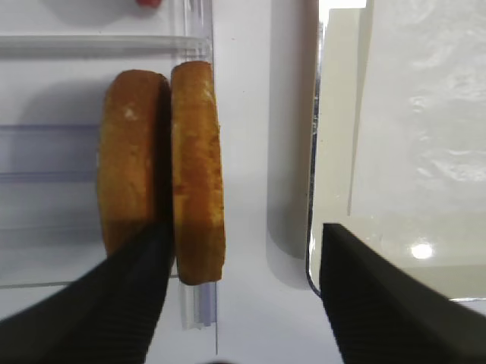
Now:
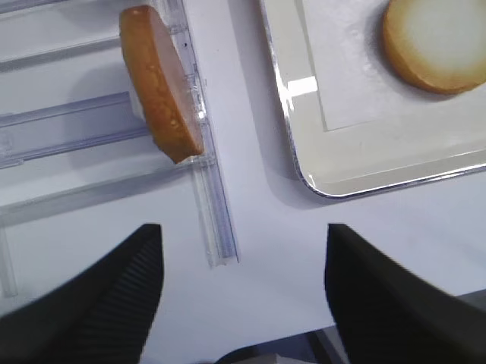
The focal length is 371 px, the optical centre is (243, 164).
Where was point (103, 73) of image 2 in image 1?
[80, 92]
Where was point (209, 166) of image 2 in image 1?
hidden
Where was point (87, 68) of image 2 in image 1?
[58, 81]
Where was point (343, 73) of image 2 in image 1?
[389, 153]
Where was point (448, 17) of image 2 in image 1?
out of view
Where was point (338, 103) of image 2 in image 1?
[371, 186]
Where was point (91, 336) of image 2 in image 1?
on the gripper
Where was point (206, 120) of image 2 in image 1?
hidden
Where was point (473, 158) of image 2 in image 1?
out of view
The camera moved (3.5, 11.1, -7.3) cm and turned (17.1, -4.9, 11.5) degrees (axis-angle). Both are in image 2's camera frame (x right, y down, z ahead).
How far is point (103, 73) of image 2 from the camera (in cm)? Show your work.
Match in image 1: (80, 92)
Lens distortion: small
With the camera's turn undone = (80, 92) rotated by (-17.1, 4.9, -11.5) degrees = (117, 233)
Disparity in y = 233 − 73 = 160 px
Pixels from centre = 233 − 164 = 69 px
Depth = (focal length × move down − pixels from centre × move ahead) / disparity = (371 × 11.1 − 69 × (-7.3)) / 160 = (4118.1 − (-503.7)) / 160 = 4621.8 / 160 = 28.9 cm
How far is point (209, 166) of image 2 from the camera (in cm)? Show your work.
Match in image 1: hidden, so can't triangulate
Estimated depth ≈ 29.0 cm
